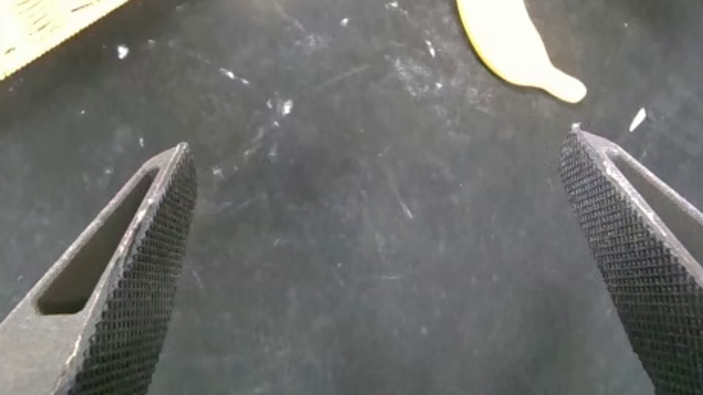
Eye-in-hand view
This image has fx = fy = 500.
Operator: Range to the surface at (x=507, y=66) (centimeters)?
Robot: 29.8
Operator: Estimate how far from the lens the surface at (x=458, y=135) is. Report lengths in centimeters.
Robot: 29.2
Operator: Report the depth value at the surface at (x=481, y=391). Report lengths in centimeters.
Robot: 25.5
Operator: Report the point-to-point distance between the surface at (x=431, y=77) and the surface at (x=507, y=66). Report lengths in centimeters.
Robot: 4.7
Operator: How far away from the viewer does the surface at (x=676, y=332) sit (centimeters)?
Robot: 8.5
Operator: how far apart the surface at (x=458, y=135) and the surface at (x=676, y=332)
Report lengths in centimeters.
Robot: 21.5
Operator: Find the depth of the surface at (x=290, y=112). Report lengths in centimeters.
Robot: 26.8
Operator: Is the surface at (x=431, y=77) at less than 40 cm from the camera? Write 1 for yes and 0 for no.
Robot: 1
